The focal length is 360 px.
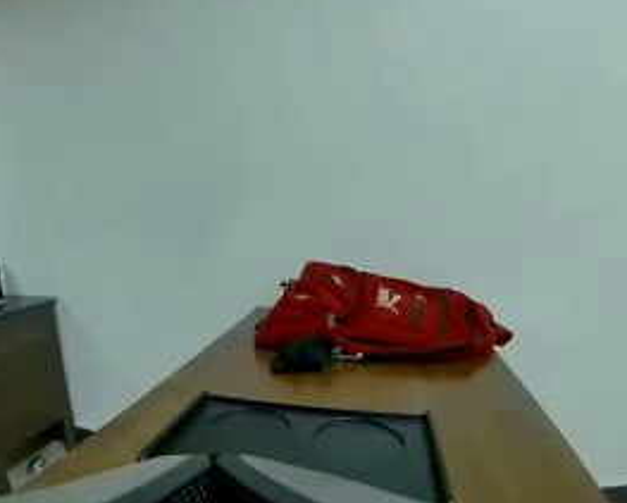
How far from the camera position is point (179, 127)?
1.104m

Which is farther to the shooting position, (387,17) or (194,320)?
(194,320)

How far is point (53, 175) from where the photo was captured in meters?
1.195

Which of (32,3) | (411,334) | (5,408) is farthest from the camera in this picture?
(32,3)

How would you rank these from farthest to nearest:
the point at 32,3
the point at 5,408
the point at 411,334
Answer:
the point at 32,3 → the point at 5,408 → the point at 411,334

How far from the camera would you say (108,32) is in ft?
3.620

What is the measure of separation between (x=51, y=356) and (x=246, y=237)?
101.1 cm

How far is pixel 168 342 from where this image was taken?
3.875 ft

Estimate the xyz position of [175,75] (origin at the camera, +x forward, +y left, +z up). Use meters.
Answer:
(1.087, 0.431, 0.600)

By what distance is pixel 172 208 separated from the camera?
3.713 ft

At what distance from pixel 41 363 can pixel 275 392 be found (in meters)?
1.226

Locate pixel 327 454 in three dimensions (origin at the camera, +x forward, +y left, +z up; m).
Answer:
(0.288, -0.019, -0.173)

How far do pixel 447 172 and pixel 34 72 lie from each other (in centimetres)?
161.7

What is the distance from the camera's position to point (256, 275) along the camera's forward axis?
3.650 ft

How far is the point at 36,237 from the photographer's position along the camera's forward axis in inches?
48.71

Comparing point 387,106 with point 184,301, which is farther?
point 184,301

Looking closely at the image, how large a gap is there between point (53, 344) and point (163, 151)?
0.950 meters

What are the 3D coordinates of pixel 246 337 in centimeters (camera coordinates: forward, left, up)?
(82.7, 15.4, -20.3)

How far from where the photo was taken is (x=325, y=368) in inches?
25.22

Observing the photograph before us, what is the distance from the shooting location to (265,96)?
1.058 metres

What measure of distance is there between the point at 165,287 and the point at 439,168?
937 mm

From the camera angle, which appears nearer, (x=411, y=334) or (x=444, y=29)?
(x=411, y=334)

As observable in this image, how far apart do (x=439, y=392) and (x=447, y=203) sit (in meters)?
0.605
